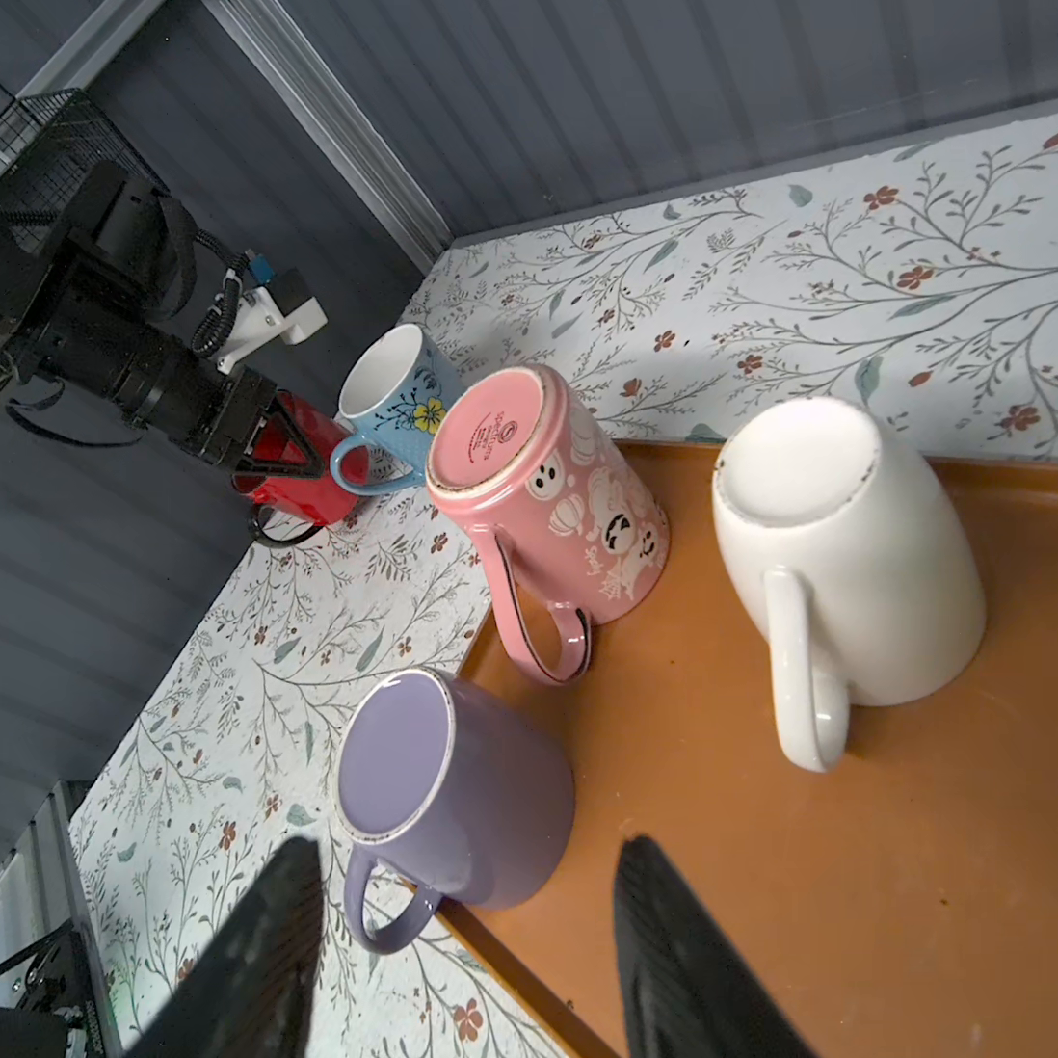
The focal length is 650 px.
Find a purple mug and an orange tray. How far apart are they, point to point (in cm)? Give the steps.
Purple mug: at (454, 781), depth ≈ 26.3 cm
Orange tray: at (903, 893), depth ≈ 22.1 cm
Difference in the image plane ≈ 15.6 cm
Depth difference = 26.3 − 22.1 = 4.2 cm
Total distance = √(difference in the image plane² + depth difference²) = √(15.6² + 4.2²) = 16.2 cm
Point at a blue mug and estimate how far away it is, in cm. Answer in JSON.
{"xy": [402, 387], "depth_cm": 43.8}
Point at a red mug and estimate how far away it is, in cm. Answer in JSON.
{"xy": [312, 500], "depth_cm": 53.2}
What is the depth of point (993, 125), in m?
0.37
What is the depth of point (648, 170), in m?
0.57
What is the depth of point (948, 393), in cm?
30.7
